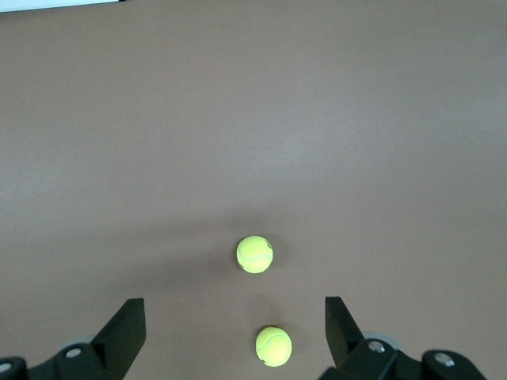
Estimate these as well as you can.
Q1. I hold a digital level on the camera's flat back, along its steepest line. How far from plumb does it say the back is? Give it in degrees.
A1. 88

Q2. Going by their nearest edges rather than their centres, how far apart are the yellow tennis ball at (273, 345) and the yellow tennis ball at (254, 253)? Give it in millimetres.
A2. 116

